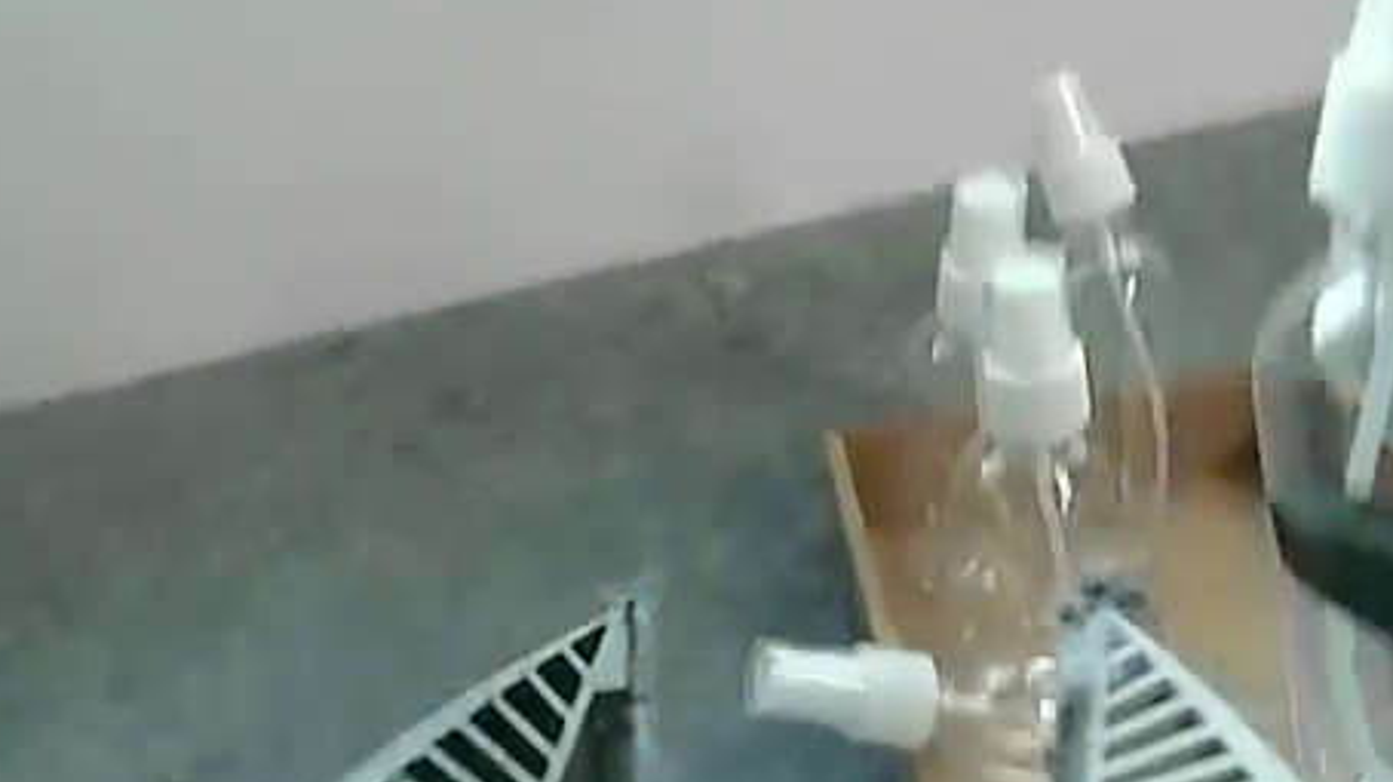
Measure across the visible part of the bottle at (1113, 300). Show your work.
Physical size ≈ 12.9 cm
Opposite edges: (1085, 96), (1149, 549)
Apparent size = √((1149 − 1085)² + (549 − 96)²) = 457 px
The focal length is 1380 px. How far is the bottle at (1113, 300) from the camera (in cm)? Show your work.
Depth = focal length × physical size / apparent size = 1380 × 12.9 / 457 = 39.0 cm
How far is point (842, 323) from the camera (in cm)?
47.4
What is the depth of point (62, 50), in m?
0.450
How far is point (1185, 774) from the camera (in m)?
0.101
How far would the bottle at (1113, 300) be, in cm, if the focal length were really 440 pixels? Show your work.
Depth = focal length × physical size / apparent size = 440 × 12.9 / 457 = 12.4 cm
